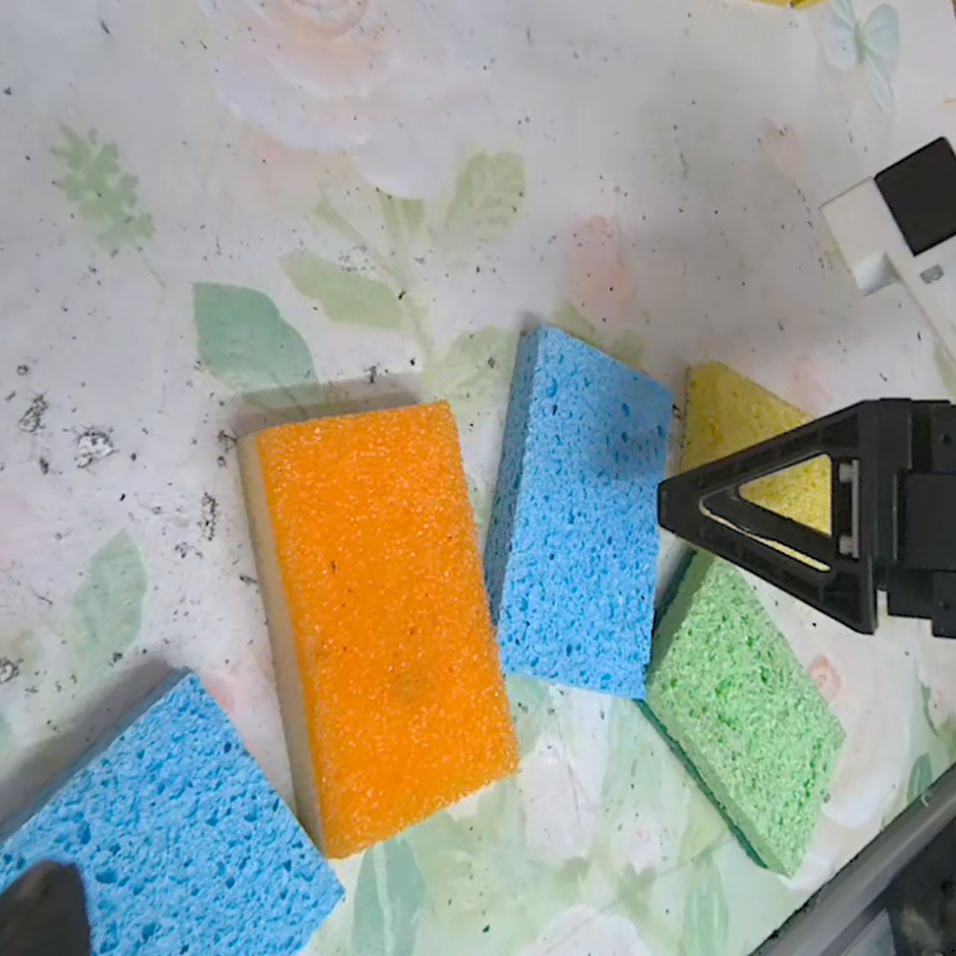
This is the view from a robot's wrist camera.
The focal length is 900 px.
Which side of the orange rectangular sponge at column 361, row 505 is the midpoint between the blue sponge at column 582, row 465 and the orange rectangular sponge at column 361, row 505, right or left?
Right.
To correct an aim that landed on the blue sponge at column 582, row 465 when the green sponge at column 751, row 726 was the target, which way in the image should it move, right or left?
Right.
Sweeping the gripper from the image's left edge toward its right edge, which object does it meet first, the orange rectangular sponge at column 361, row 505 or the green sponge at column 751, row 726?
The orange rectangular sponge.
